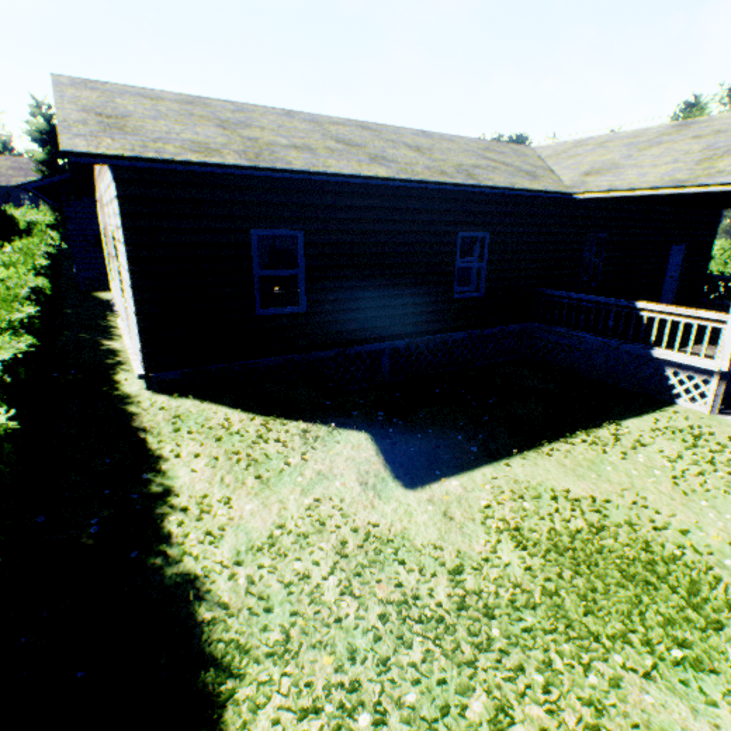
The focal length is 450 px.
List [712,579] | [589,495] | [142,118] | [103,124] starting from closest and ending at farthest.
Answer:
[712,579] → [589,495] → [103,124] → [142,118]

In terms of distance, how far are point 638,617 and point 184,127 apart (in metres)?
9.87

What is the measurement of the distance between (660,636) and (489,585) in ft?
5.18

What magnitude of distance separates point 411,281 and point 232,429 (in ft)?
17.6

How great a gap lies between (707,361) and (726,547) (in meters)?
5.27

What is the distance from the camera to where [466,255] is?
14.8 metres

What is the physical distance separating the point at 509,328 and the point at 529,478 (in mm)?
6542

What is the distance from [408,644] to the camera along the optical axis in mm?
3980

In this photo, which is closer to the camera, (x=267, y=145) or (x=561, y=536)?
(x=561, y=536)

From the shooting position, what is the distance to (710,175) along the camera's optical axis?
8.60m

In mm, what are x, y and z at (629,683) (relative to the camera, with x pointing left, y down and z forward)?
(-2226, 2687, 3651)

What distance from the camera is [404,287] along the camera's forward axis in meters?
10.4

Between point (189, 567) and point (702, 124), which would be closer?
point (189, 567)

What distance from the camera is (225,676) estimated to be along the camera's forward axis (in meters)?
3.72

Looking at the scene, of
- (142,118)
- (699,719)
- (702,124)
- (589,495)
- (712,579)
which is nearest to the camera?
(699,719)

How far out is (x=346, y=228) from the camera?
936 centimetres

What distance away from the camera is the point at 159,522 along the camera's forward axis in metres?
5.37

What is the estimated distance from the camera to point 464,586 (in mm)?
4646

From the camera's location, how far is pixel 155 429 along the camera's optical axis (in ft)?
24.0

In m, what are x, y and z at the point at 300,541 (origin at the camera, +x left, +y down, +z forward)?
(0.76, 2.09, 5.27)

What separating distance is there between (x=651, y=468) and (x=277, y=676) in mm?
6368

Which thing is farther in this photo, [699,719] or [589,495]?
[589,495]

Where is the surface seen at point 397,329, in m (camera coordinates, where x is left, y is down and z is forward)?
(-0.77, -0.83, 10.65)
